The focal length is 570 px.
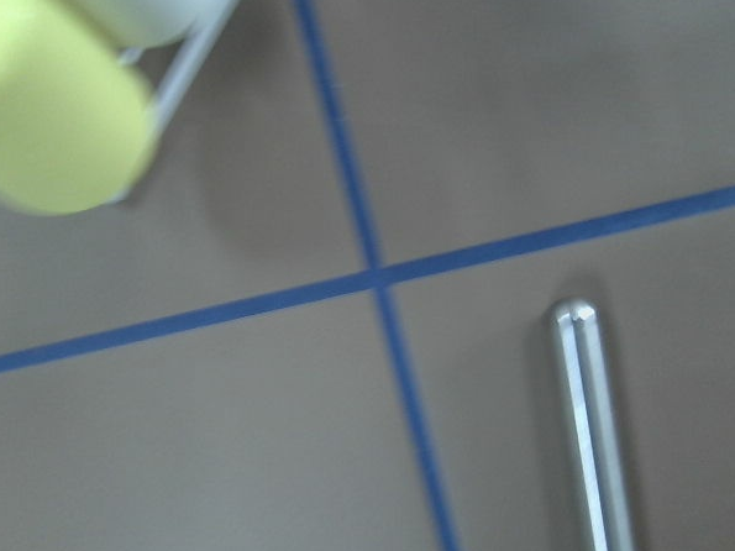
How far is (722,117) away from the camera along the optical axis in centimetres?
26.1

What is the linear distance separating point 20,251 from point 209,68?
141mm

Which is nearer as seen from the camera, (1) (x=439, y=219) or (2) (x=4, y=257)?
(1) (x=439, y=219)

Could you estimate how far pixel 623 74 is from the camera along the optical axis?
26.5 cm

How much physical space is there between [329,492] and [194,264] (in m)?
0.14

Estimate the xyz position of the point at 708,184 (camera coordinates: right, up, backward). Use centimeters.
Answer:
(15.6, 4.2, -26.3)

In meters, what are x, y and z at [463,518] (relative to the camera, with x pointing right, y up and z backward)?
(0.047, -0.119, -0.283)

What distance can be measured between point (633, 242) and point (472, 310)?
80mm

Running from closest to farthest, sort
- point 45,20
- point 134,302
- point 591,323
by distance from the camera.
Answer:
point 45,20
point 591,323
point 134,302

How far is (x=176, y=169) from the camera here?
0.963 feet

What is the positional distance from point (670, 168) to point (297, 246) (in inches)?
7.07

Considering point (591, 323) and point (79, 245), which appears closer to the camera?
point (591, 323)

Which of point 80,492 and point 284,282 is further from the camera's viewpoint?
point 80,492

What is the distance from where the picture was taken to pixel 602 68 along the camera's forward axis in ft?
0.87

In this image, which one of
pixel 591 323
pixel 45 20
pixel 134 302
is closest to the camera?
pixel 45 20

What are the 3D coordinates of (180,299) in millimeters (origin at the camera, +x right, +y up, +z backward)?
(-96, -12, -297)

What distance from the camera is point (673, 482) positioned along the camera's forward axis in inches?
10.68

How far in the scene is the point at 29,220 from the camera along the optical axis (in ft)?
1.00

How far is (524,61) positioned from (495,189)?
0.201ft

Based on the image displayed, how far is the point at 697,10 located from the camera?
0.26m

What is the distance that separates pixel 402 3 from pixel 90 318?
8.88 inches

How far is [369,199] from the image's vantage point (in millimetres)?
282

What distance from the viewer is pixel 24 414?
1.022 ft
